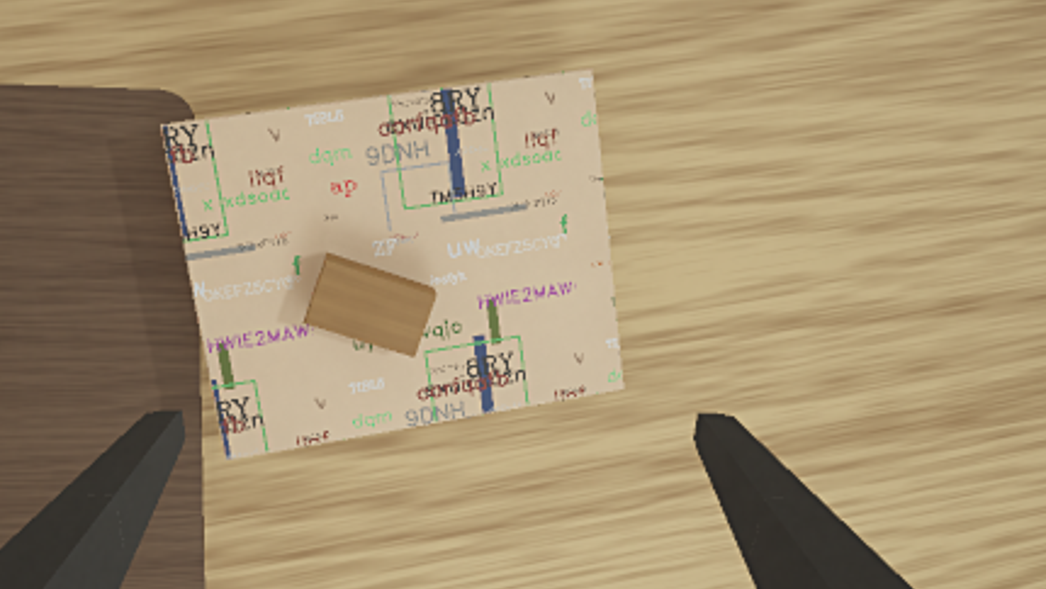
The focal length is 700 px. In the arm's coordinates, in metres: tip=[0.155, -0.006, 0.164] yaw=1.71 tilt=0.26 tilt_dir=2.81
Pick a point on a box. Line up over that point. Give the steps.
Box: pixel (417, 212)
Spot straight below the gripper: (385, 237)
Gap right in the image ≈ 0.013 m
Gap up in the image ≈ 0.010 m
Image right, in the arm's axes = (cos(yaw), sin(yaw)) = (cos(1.71), sin(1.71)) = (-0.139, 0.990)
Image up, in the arm's axes = (-sin(yaw), cos(yaw)) = (-0.990, -0.139)
Move = gap right · image right + gap up · image up = 0.013 · (-0.139, 0.990) + 0.010 · (-0.990, -0.139) = (-0.012, 0.011) m
Target = tip + move = (0.155, -0.006) + (-0.012, 0.011) = (0.143, 0.005) m
Distance to move = √((-0.012)² + 0.011²) = 0.016 m
Lined up already (within 0.02 m)? 0.016 < 0.02, so yes
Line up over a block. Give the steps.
Block: pixel (370, 305)
Spot straight below the gripper: (385, 237)
Gap right in the image ≈ -0.006 m
Gap up in the image ≈ -0.024 m
Image right, in the arm's axes = (cos(yaw), sin(yaw)) = (cos(1.71), sin(1.71)) = (-0.139, 0.990)
Image up, in the arm's axes = (-sin(yaw), cos(yaw)) = (-0.990, -0.139)
Move = gap right · image right + gap up · image up = -0.006 · (-0.139, 0.990) + (-0.024) · (-0.990, -0.139) = (0.025, -0.003) m
Target = tip + move = (0.155, -0.006) + (0.025, -0.003) = (0.180, -0.009) m
Distance to move = √(0.025² + (-0.003)²) = 0.025 m
Lined up already (within 0.02 m)? 0.025 ≥ 0.02, so no
